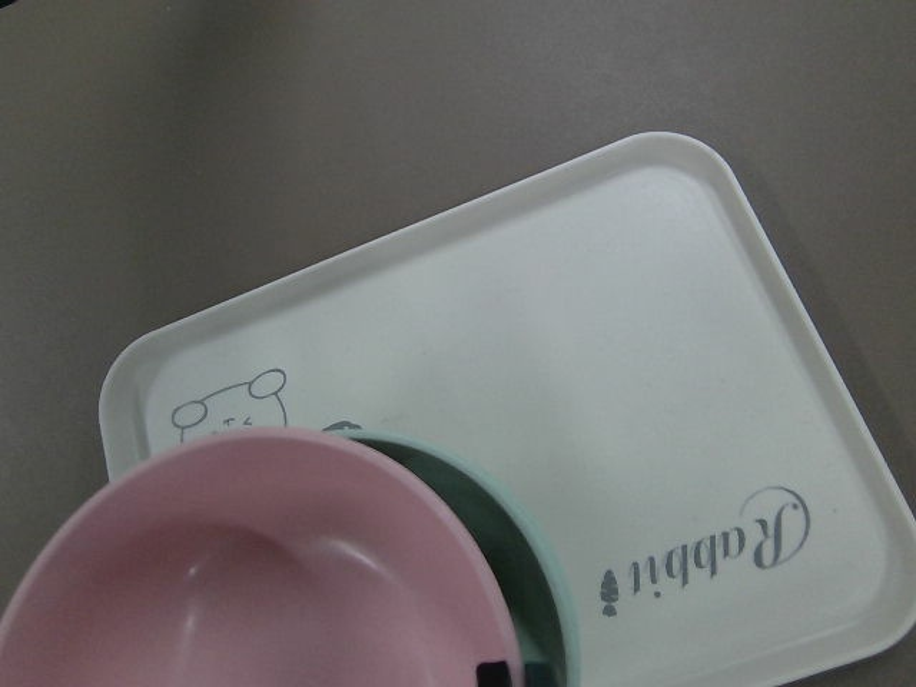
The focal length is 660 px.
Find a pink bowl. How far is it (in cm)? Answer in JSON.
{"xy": [245, 574], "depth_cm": 21.0}
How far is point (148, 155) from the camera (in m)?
0.359
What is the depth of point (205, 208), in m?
0.343
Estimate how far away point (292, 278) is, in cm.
31.5
